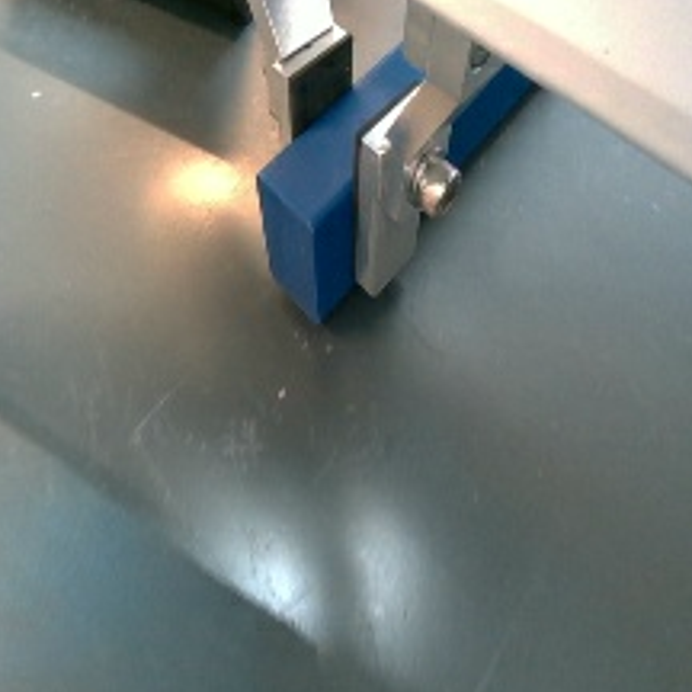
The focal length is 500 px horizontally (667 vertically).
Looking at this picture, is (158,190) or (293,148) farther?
(158,190)

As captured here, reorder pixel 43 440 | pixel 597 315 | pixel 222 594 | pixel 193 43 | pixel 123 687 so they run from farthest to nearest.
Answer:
pixel 193 43, pixel 597 315, pixel 43 440, pixel 222 594, pixel 123 687

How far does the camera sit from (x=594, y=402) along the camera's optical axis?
14.4 cm

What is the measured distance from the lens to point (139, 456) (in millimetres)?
132

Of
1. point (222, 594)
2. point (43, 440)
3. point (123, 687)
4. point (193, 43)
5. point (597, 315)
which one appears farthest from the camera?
point (193, 43)

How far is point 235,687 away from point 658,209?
17.0cm

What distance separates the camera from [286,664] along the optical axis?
10.4 cm

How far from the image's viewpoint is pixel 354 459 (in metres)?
0.135

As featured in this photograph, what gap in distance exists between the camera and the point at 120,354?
5.63 inches

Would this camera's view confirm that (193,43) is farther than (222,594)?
Yes

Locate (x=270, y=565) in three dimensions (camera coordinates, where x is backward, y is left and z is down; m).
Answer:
(-0.124, 0.019, 0.041)

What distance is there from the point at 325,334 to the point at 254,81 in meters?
0.088

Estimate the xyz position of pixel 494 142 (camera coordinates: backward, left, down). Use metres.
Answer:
(-0.180, -0.054, -0.055)

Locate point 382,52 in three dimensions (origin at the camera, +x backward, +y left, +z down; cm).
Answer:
(-19.7, -1.5, -8.8)

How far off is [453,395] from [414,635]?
0.049m

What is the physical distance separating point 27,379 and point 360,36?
0.153 metres

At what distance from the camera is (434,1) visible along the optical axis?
0.242 feet

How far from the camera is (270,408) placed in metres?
0.139

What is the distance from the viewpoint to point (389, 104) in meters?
0.142

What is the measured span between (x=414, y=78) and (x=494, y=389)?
72mm

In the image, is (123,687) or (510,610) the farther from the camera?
(510,610)

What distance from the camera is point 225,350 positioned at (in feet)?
0.476

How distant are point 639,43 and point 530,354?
0.095 metres
